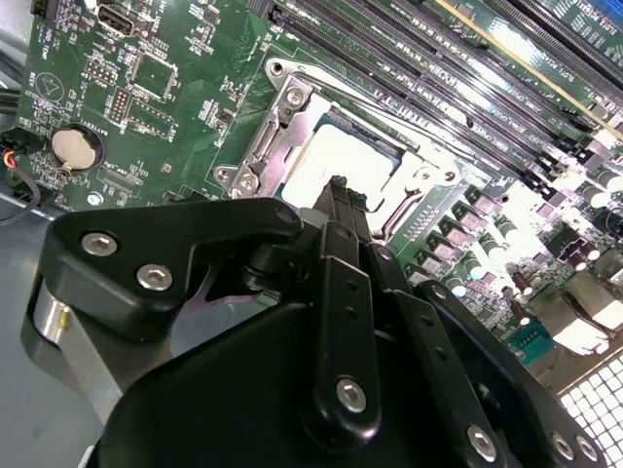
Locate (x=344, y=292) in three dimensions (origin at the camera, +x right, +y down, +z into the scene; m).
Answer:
(0.008, 0.014, 0.088)

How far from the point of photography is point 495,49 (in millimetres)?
155

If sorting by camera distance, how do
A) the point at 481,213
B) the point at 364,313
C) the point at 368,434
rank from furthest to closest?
the point at 481,213, the point at 364,313, the point at 368,434

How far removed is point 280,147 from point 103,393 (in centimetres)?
12.9

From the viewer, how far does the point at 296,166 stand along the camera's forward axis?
17.8cm

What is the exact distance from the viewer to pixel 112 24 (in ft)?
0.518

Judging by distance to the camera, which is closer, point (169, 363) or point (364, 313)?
point (169, 363)

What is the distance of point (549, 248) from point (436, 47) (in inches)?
4.78

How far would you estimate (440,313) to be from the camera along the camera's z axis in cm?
11.0

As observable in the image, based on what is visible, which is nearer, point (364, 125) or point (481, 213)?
point (364, 125)

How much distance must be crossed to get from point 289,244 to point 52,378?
0.352 feet

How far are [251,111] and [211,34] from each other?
1.36 inches

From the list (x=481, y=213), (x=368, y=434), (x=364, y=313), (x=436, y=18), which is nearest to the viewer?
(x=368, y=434)

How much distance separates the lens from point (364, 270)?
11.8cm

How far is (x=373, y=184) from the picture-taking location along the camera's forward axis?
0.181 meters

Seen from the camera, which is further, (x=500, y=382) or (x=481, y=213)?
(x=481, y=213)

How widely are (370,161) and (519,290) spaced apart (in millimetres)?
112

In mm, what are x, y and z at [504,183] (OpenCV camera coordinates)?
(95, -23, 187)

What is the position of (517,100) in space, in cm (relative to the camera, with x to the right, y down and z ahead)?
(8.9, -5.6, 16.5)

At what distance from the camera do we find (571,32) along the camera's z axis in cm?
14.5

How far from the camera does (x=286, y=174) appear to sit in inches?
7.12

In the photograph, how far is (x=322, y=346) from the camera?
69 millimetres
